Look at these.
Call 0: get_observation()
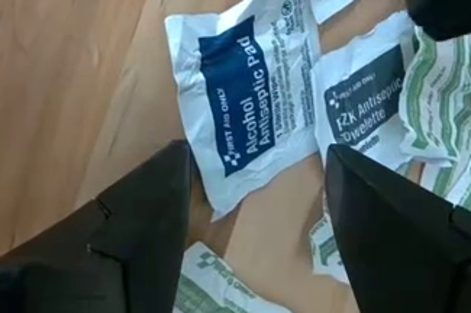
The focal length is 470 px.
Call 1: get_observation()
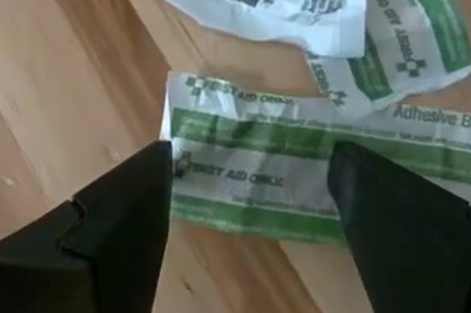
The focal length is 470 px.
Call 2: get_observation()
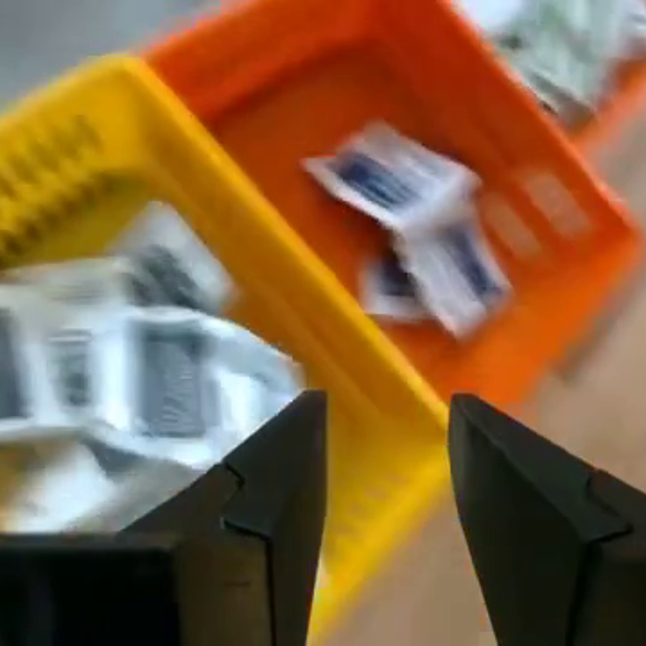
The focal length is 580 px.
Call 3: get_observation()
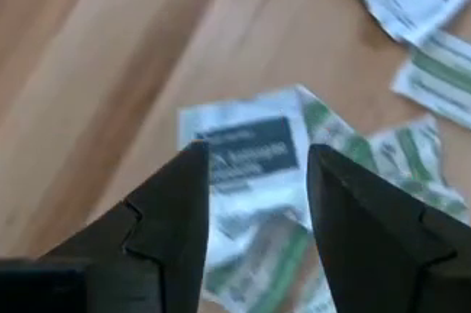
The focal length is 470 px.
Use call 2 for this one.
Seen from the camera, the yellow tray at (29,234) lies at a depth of 7 inches.
